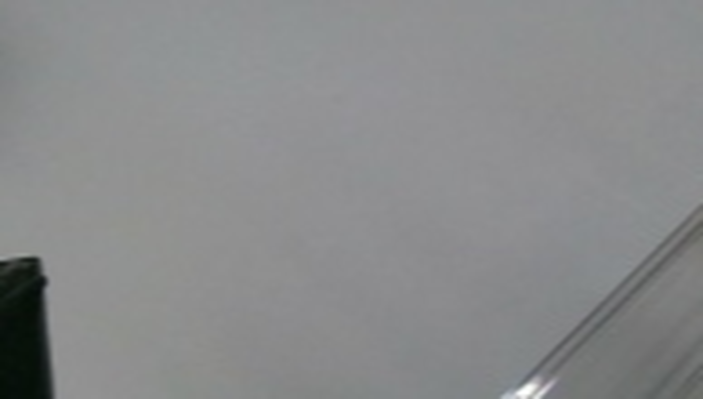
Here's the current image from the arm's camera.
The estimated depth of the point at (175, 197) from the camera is 10.5 inches.
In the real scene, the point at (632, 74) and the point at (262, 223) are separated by 5.4 inches, point to point.
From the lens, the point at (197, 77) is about 12.0 inches away.
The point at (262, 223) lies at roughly 10.0 inches from the camera.
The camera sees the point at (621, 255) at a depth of 9.0 inches.
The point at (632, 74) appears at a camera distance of 10.8 inches.
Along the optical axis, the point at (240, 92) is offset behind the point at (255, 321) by 2.6 inches.
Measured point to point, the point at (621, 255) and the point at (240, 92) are 5.8 inches apart.
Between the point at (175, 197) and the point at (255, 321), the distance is 2.3 inches.
